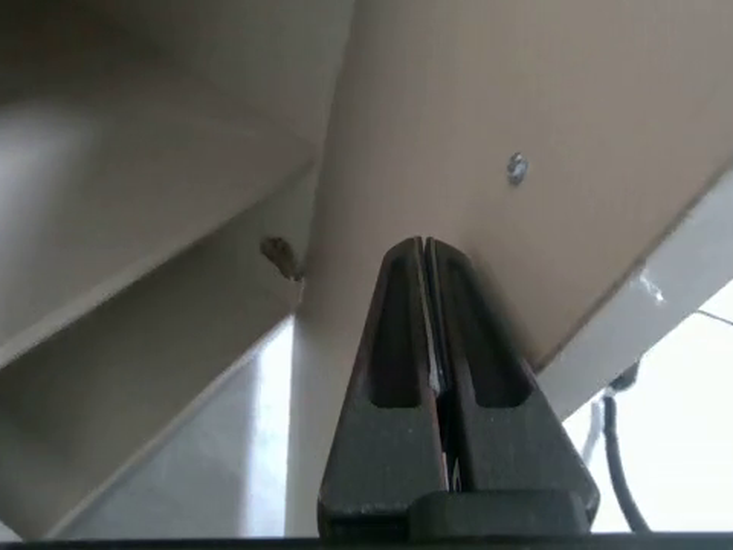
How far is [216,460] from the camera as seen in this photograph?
2.295 ft

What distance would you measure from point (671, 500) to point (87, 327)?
987 millimetres

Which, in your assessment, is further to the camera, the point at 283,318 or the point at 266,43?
the point at 283,318

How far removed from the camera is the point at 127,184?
1.403 ft

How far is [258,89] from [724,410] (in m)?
1.032

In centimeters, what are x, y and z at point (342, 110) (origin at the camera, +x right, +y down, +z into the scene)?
(-2.2, -14.7, 44.8)

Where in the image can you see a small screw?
(515, 168)

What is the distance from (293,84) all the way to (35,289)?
0.282 meters

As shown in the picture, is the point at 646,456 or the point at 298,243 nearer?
the point at 298,243

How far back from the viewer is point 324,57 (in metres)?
0.446

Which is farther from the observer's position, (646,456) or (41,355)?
(646,456)

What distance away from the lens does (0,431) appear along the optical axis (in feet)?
1.751

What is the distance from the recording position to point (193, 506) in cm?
65.7

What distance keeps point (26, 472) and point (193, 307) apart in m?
0.251

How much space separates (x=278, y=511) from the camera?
2.229 ft

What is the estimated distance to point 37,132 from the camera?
1.454 feet

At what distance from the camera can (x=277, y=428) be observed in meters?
0.746

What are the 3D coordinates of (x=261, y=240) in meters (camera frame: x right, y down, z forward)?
(-0.133, -0.043, 0.639)
